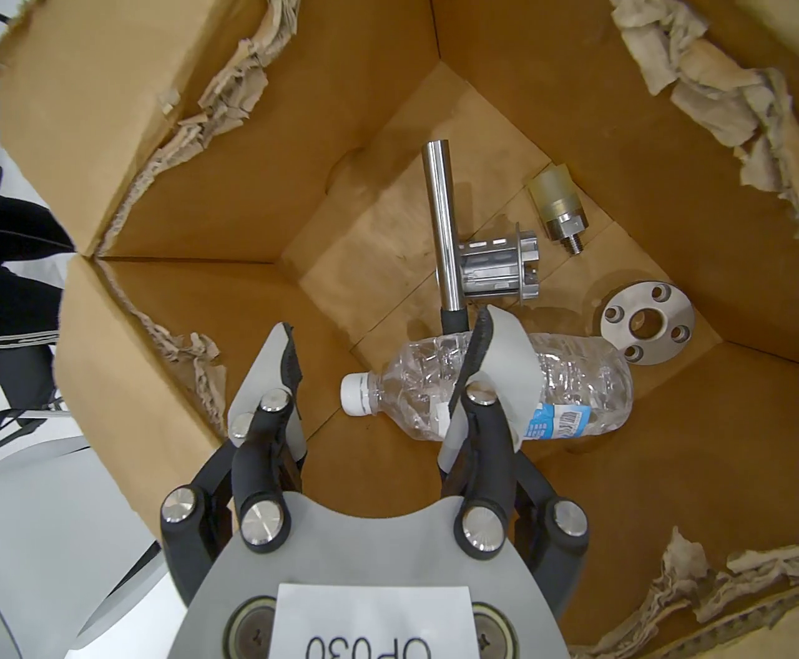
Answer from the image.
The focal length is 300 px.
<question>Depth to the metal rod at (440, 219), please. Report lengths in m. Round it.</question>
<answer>It's 0.19 m away.</answer>
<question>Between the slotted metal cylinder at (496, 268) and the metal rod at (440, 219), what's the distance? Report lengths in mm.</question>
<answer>It comes to 50 mm.</answer>
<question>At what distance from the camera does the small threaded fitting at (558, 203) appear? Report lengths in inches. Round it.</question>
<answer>Around 8 in.</answer>
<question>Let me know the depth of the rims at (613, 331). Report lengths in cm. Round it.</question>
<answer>Depth: 20 cm.</answer>
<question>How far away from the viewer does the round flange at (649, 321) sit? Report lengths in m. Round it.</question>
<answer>The depth is 0.20 m.</answer>
